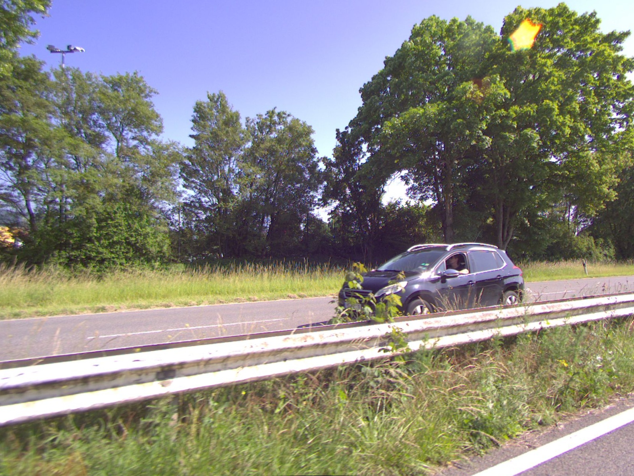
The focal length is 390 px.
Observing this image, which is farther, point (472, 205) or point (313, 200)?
point (313, 200)

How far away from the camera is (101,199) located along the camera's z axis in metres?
23.0

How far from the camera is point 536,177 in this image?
2839 centimetres

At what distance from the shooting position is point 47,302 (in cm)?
1153

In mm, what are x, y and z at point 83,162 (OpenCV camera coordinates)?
(-13991, -4375, 23599)

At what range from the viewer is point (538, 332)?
3943 millimetres

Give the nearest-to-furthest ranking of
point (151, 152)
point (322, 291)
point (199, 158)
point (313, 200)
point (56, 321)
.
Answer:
point (56, 321), point (322, 291), point (151, 152), point (199, 158), point (313, 200)

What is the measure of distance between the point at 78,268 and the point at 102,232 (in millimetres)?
2202

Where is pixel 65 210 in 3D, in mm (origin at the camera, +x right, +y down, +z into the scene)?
(-14408, -1504, 22502)

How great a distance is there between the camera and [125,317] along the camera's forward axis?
939 cm

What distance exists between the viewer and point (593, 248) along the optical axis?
163 ft

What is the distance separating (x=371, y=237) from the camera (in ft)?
113

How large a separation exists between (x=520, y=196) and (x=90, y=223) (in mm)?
27991

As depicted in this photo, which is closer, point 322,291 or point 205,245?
point 322,291

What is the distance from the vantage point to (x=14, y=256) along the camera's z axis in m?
20.6

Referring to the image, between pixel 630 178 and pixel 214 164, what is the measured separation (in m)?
38.1

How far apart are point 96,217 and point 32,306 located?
37.6 ft

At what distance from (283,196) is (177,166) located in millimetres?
6849

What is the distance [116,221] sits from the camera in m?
23.0

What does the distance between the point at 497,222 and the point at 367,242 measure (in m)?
11.5

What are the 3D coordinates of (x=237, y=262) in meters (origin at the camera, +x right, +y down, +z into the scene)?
(-5.51, 1.64, 26.94)

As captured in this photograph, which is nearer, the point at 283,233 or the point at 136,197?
the point at 136,197

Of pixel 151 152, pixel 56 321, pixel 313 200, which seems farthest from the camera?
pixel 313 200
